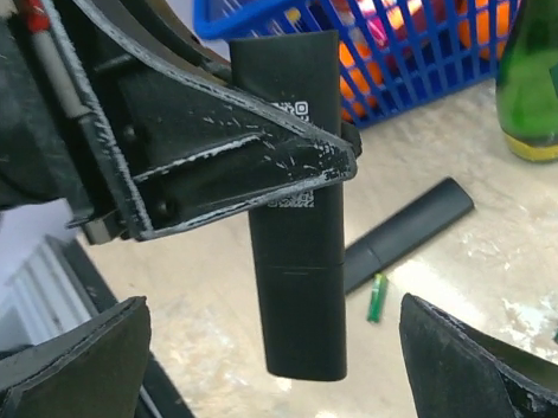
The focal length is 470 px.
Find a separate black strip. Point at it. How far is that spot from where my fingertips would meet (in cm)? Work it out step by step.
Where the fingertips would meet: pixel (272, 306), depth: about 14.9 cm
Separate black strip: pixel (410, 233), depth: about 41.0 cm
Forward = object depth - fingertip depth = 41.0 - 14.9 = 26.1 cm
Right of the fingertips: about 11.9 cm
Down from the fingertips: about -3.2 cm
Distance = sqrt(forward^2 + right^2 + down^2) = sqrt(26.1^2 + 11.9^2 + (-3.2)^2) = 28.9 cm
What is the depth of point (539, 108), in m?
0.328
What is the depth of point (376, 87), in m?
0.423
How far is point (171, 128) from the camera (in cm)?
17.0
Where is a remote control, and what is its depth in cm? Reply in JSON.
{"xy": [299, 302], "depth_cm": 20.0}
